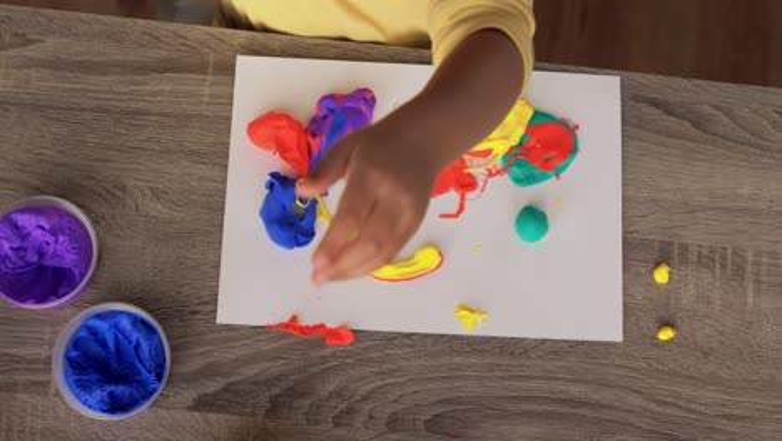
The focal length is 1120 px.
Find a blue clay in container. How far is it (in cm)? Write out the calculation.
Position in the image: (112, 361)
Edges: (74, 406), (151, 318)
Apparent span = sqrt((151 - 74)^2 + (406 - 318)^2) = 117 px
Physical span: about 8.1 cm
Distance = focal length * physical span / apparent span = 1120 * 8.1 / 117 = 77.5 cm
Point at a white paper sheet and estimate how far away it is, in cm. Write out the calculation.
Position in the image: (478, 281)
Edges: (228, 197), (619, 241)
Apparent span = sqrt((619 - 228)^2 + (241 - 197)^2) = 393 px
Physical span: about 29.0 cm
Distance = focal length * physical span / apparent span = 1120 * 29.0 / 393 = 82.6 cm
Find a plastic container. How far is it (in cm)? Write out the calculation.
Position in the image: (66, 344)
Edges: (62, 396), (151, 316)
Apparent span = sqrt((151 - 62)^2 + (396 - 316)^2) = 120 px
Physical span: about 8.2 cm
Distance = focal length * physical span / apparent span = 1120 * 8.2 / 120 = 76.5 cm
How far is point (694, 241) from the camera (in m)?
0.833
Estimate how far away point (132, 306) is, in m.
0.783
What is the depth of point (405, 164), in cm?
61.3
